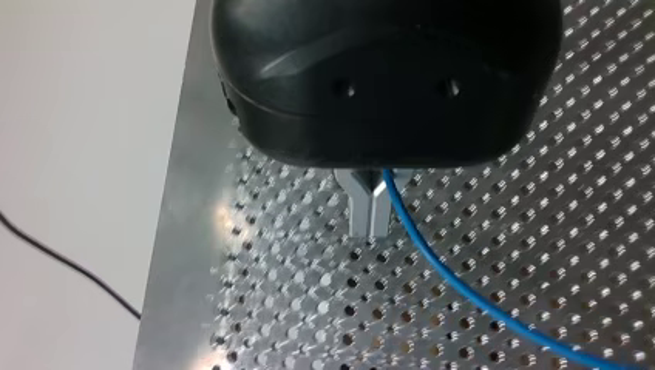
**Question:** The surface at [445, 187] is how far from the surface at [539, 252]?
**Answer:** They're about 79 millimeters apart.

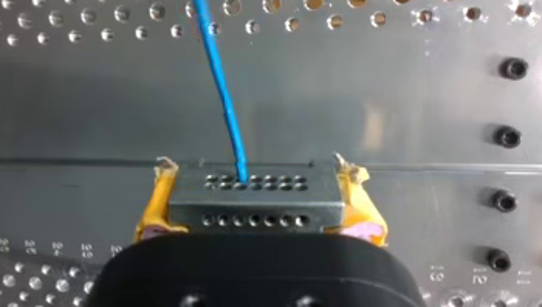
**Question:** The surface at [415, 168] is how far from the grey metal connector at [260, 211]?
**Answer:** They're about 139 millimeters apart.

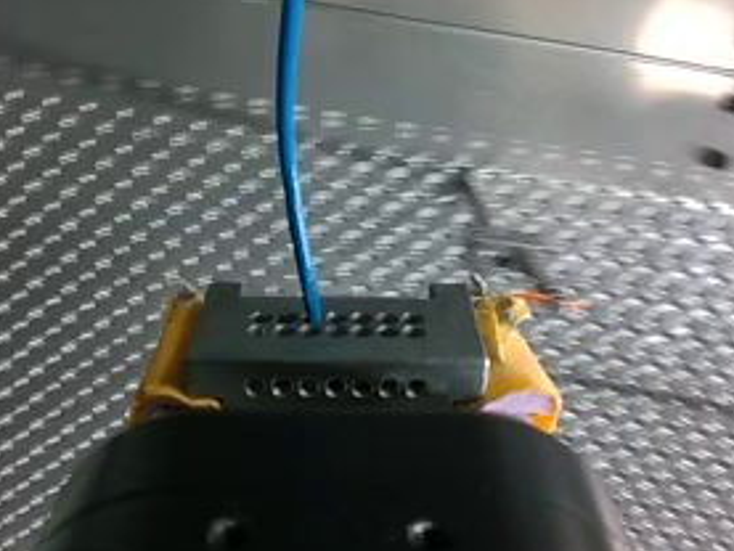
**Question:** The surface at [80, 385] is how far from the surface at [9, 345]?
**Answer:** They're about 49 millimeters apart.

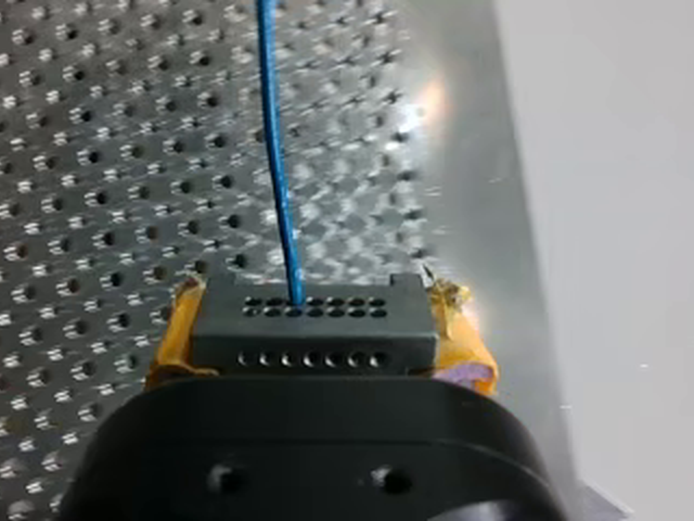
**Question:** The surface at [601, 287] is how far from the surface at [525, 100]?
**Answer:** They're about 107 millimeters apart.

